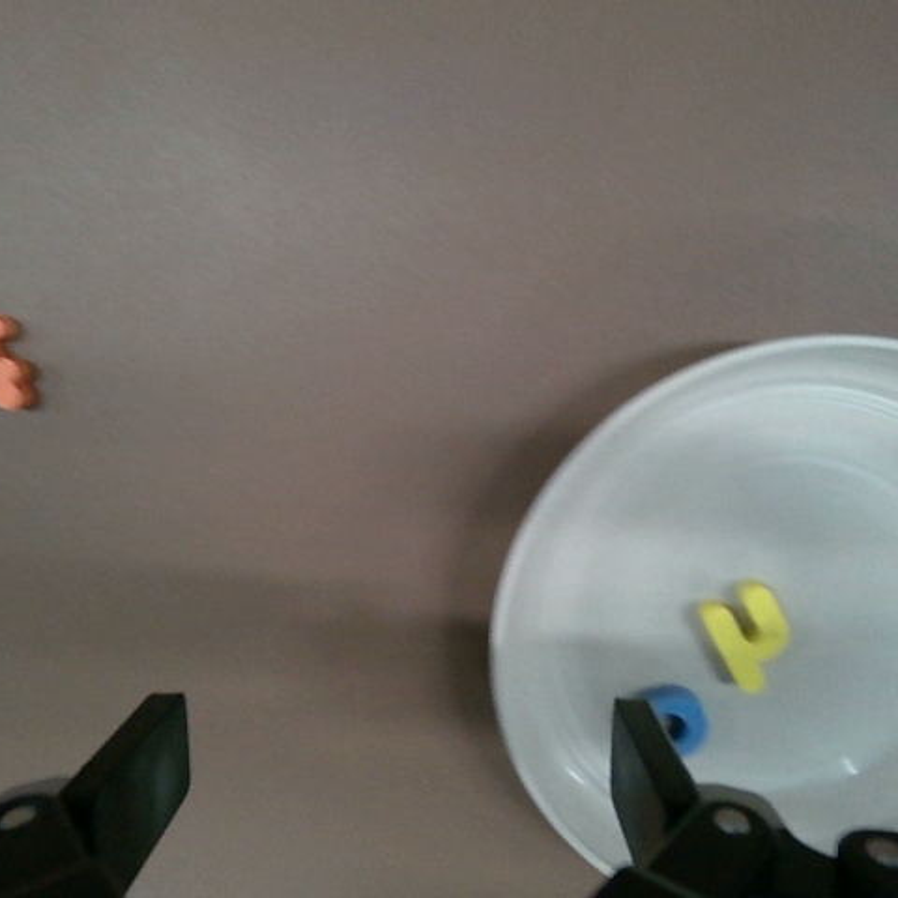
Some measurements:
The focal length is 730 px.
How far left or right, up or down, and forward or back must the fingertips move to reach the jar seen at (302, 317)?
I can't tell, because I don't see any jar.
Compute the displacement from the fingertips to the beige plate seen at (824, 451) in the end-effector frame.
13.2 centimetres to the right / 5.1 centimetres up / 7.5 centimetres forward
